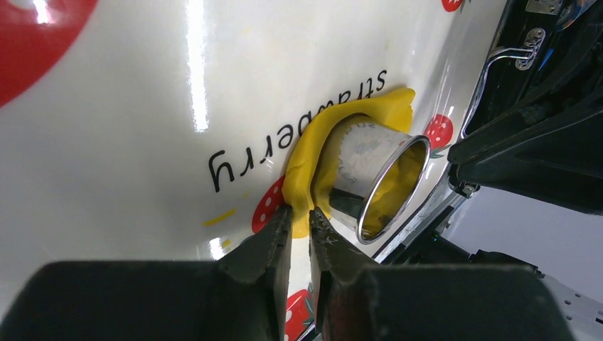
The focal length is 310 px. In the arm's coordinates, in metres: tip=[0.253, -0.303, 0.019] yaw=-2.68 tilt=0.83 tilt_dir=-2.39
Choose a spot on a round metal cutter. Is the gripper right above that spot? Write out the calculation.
Round metal cutter: pixel (377, 178)
Spot straight below the gripper: (298, 212)
Error right in the image: about 0.018 m
Error up in the image: about 0.026 m
Image right, in the arm's axes = (cos(yaw), sin(yaw)) = (cos(-2.68), sin(-2.68)) = (-0.895, -0.445)
Image up, in the arm's axes = (-sin(yaw), cos(yaw)) = (0.445, -0.895)
Move = error right * image right + error up * image up = 0.018 * (-0.895, -0.445) + 0.026 * (0.445, -0.895) = (-0.005, -0.031) m
New position = tip + move = (0.253, -0.303) + (-0.005, -0.031) = (0.248, -0.334) m
Length of the move = sqrt((-0.005)^2 + (-0.031)^2) = 0.031 m
Lined up (within 0.02 m)? 0.031 >= 0.02, so no
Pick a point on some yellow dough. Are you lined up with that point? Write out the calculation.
Yellow dough: pixel (307, 160)
Spot straight below the gripper: (298, 212)
Error right in the image: about 0.005 m
Error up in the image: about 0.029 m
Image right, in the arm's axes = (cos(yaw), sin(yaw)) = (cos(-2.68), sin(-2.68)) = (-0.895, -0.445)
Image up, in the arm's axes = (-sin(yaw), cos(yaw)) = (0.445, -0.895)
Move = error right * image right + error up * image up = 0.005 * (-0.895, -0.445) + 0.029 * (0.445, -0.895) = (0.008, -0.028) m
New position = tip + move = (0.253, -0.303) + (0.008, -0.028) = (0.261, -0.331) m
Length of the move = sqrt(0.008^2 + (-0.028)^2) = 0.029 m
Lined up (within 0.02 m)? 0.029 >= 0.02, so no
